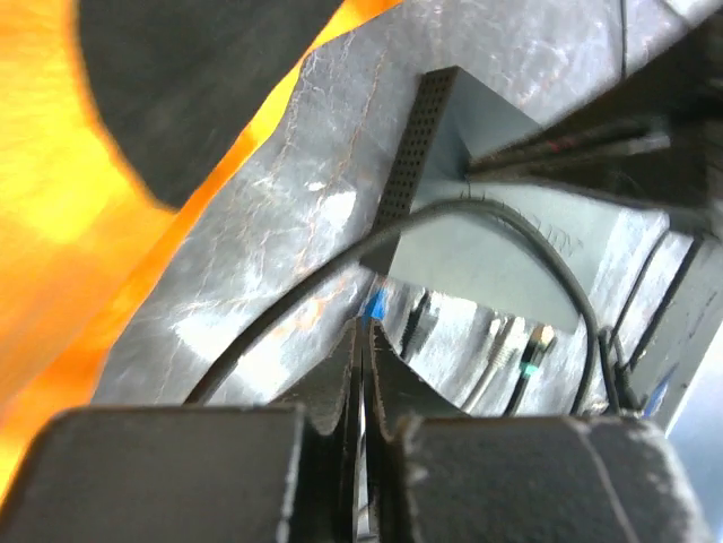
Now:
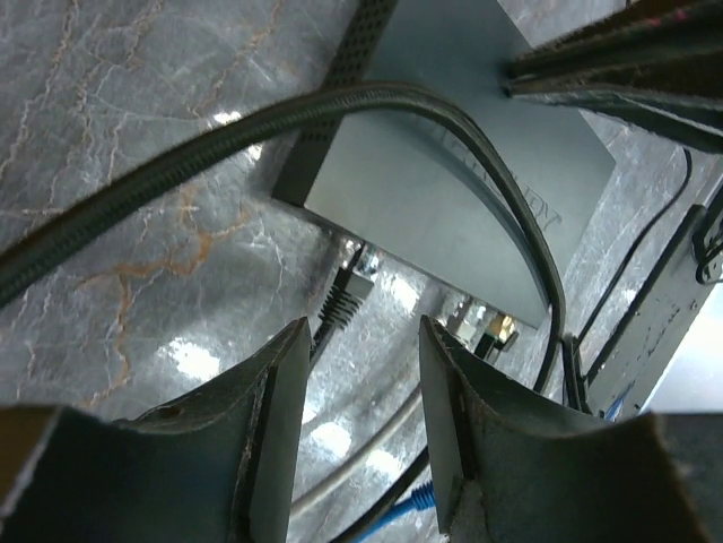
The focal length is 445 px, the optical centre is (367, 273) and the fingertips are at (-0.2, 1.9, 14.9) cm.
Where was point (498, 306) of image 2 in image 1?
[537, 318]
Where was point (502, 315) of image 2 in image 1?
[541, 325]
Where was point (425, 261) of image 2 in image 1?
[474, 296]
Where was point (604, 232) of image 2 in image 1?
[625, 245]
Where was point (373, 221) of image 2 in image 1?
[434, 276]
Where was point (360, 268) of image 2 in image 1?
[427, 308]
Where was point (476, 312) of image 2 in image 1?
[518, 326]
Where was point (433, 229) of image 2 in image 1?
[479, 273]
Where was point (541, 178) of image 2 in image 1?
[561, 217]
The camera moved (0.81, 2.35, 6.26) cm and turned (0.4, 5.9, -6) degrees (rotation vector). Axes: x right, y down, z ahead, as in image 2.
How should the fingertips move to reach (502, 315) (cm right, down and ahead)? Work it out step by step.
Same point in image 1: (541, 325)
Lens distortion: small, but the point shifts too little to triangulate reliably
Estimated depth ≈ 23.3 cm
Right of the camera = (x - centre x) * depth / focal length = (502 - 367) * 23.3 / 445 = 7.1 cm
Down from the camera = (y - centre y) * depth / focal length = (315 - 273) * 23.3 / 445 = 2.2 cm
From the fingertips = (right, down, depth) - fingertips = (7.1, 2.2, 23.3) - (-0.2, 1.9, 14.9) = (7.3, 0.3, 8.4) cm
Would the fingertips close on that exact spot? no
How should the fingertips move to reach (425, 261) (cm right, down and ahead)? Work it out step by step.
Same point in image 1: (474, 296)
Lens distortion: small
With the camera's turn undone = (474, 296) rotated by (-0.4, -5.9, 6) degrees = (424, 307)
Parallax in y = 307 - 261 = 46 px
Pixels from centre = 307 - 273 = 34 px
Depth = (focal length * move down - pixels from centre * move ahead) / parallax = (445 * 2.35 - 34 * 6.26) / 46 = (1045.75 - 212.84) / 46 = 832.91 / 46 = 18.1 cm
Right of the camera = (x - centre x) * depth / focal length = (425 - 367) * 18.1 / 445 = 2.4 cm
Down from the camera = (y - centre y) * depth / focal length = (261 - 273) * 18.1 / 445 = -0.5 cm
From the fingertips = (right, down, depth) - fingertips = (2.4, -0.5, 18.1) - (-0.2, 1.9, 14.9) = (2.6, -2.4, 3.2) cm
Would the fingertips close on that exact spot? no
